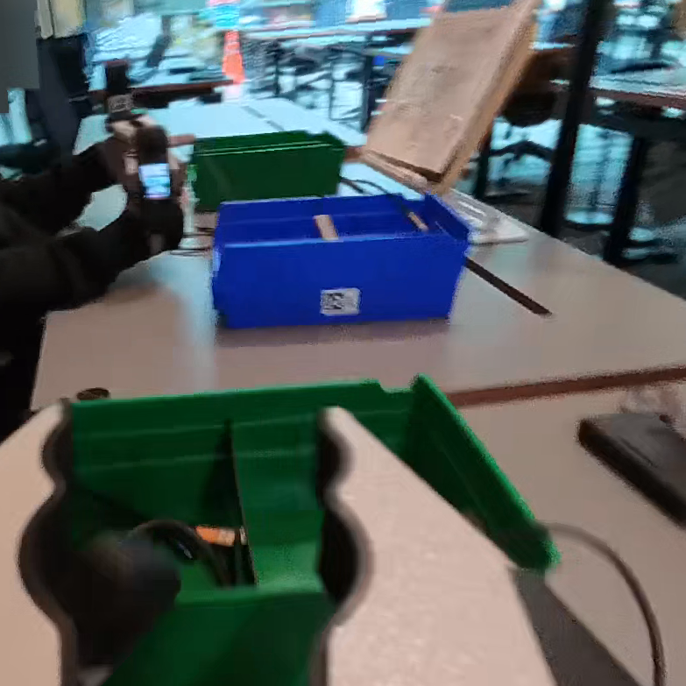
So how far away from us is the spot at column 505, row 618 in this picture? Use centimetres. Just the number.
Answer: 8.4
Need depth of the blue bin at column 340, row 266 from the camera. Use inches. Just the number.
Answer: 33.0
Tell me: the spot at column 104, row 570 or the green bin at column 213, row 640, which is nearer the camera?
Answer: spot at column 104, row 570
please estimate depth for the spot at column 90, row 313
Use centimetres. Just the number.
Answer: 90.2
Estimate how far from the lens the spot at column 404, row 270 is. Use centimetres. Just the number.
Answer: 85.4
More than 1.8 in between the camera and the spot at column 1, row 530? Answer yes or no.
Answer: Yes
